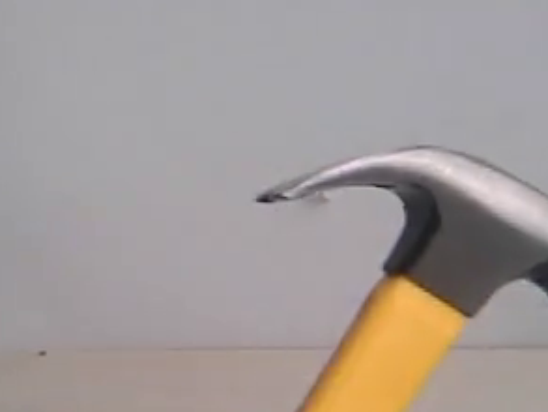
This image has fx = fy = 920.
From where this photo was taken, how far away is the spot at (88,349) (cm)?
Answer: 69.2 cm.
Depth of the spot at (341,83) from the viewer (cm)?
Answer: 50.0 cm.
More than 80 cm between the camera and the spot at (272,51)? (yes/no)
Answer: No.
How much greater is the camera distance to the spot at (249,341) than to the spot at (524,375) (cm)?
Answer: 10.0 cm.
